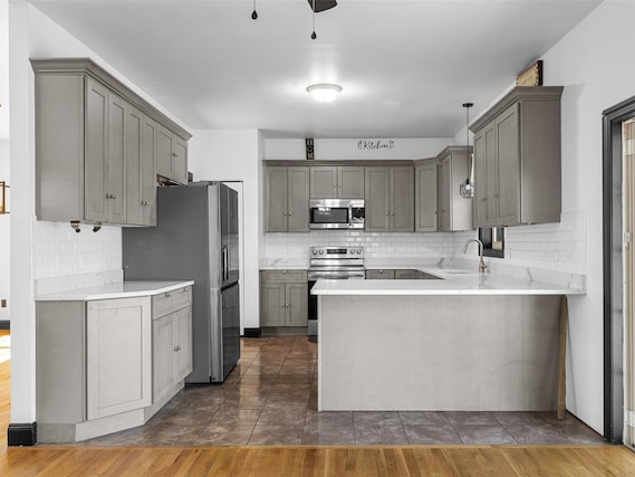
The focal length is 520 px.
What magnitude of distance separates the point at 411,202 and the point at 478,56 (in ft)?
10.5

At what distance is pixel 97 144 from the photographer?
11.4 ft

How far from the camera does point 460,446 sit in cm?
316

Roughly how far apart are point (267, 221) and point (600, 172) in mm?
4776

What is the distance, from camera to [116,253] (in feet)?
14.9

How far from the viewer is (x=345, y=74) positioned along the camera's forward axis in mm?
4682

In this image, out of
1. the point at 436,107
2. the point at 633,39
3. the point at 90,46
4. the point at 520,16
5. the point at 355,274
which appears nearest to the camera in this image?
the point at 633,39

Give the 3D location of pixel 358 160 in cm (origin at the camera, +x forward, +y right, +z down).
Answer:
(733, 59, -111)

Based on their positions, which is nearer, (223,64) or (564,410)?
(564,410)

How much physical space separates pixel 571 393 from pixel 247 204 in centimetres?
457

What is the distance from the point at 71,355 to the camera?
10.9ft

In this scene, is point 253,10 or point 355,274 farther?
point 355,274

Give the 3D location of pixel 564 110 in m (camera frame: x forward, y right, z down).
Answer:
(3.74, 1.82, -0.94)

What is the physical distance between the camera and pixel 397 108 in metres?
5.89

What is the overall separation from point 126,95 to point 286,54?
1286 millimetres

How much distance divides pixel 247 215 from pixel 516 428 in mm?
4473

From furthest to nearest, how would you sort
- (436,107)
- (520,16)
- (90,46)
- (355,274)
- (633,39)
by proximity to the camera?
(355,274), (436,107), (90,46), (520,16), (633,39)

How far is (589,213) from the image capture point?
3.40m

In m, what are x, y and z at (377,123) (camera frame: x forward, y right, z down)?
(6.61, 0.78, -1.48)

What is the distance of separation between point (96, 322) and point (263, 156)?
4476 millimetres

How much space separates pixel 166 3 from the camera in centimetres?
336

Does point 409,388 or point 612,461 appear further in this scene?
point 409,388

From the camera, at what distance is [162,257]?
15.1 ft
